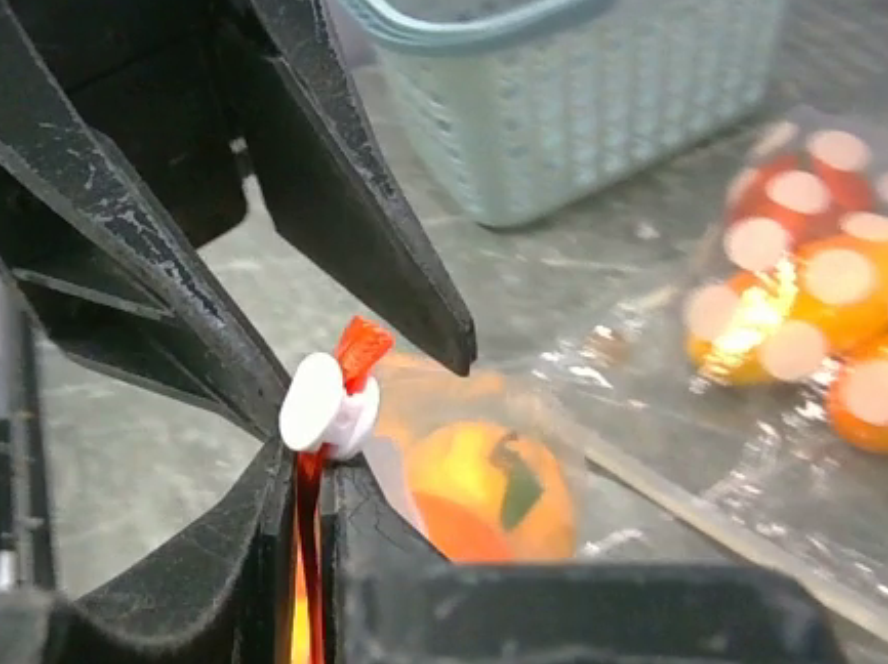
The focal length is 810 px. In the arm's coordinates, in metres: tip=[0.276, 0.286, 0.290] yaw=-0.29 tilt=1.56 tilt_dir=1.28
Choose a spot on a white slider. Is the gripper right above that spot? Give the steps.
White slider: pixel (329, 402)
Spot straight below the gripper: (328, 445)
Offset right in the picture ≈ 0.006 m
Offset up in the picture ≈ -0.007 m (as if seen from straight overhead; perspective puts the point's pixel above the landing spot)
Picture right, in the arm's axes = (cos(yaw), sin(yaw)) = (cos(-0.29), sin(-0.29)) = (0.958, -0.286)
Picture up, in the arm's axes = (-sin(yaw), cos(yaw)) = (0.286, 0.958)
Move = offset right · picture right + offset up · picture up = 0.006 · (0.958, -0.286) + (-0.007) · (0.286, 0.958) = (0.004, -0.008) m
New position = tip + move = (0.276, 0.286) + (0.004, -0.008) = (0.280, 0.278) m
Length of the move = √(0.004² + (-0.008)²) = 0.009 m
Lined up (within 0.02 m)? 0.009 < 0.02, so yes
